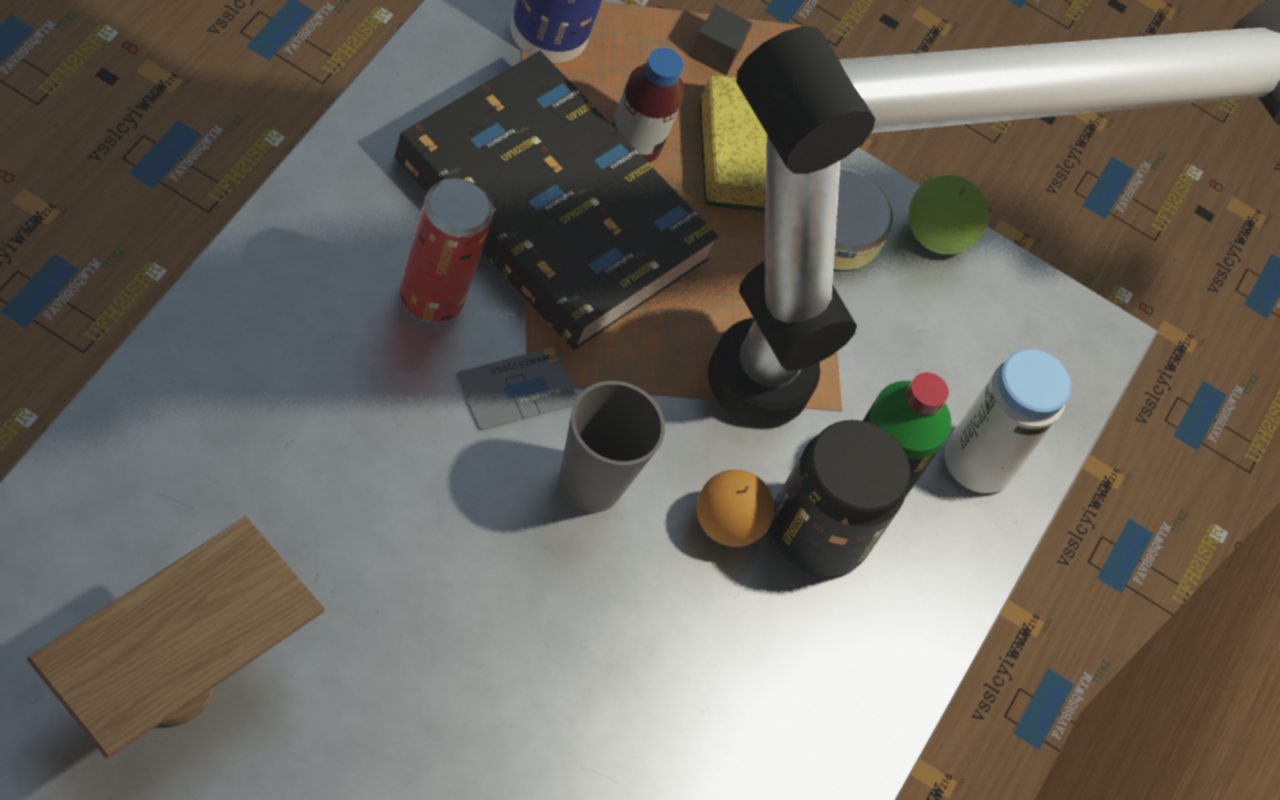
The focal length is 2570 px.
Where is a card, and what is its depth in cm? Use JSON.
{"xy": [516, 388], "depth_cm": 203.5}
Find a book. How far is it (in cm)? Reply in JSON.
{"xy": [560, 197], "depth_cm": 209.6}
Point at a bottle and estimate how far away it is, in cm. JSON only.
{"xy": [651, 102], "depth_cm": 210.5}
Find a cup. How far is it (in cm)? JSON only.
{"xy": [612, 435], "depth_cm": 199.4}
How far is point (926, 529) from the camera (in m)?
2.061
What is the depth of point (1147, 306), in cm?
301.2
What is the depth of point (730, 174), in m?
2.145
